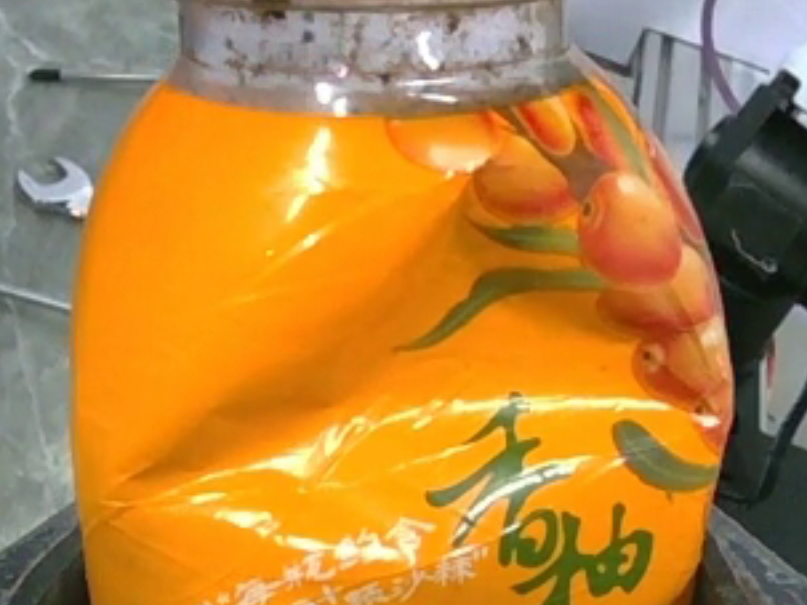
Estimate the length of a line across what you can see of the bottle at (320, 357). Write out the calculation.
Real size ≈ 5.5 cm
Endpoints: (75, 357), (725, 357)
Apparent size = 725 - 75 = 650 px
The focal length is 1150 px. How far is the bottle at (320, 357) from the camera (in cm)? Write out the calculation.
Distance = focal length × real size / apparent size = 1150 × 5.5 / 650 = 9.7 cm
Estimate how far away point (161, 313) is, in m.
0.088
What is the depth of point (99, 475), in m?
0.093
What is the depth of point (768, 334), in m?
0.562
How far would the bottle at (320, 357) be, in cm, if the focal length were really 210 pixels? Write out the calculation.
Distance = focal length × real size / apparent size = 210 × 5.5 / 650 = 1.8 cm
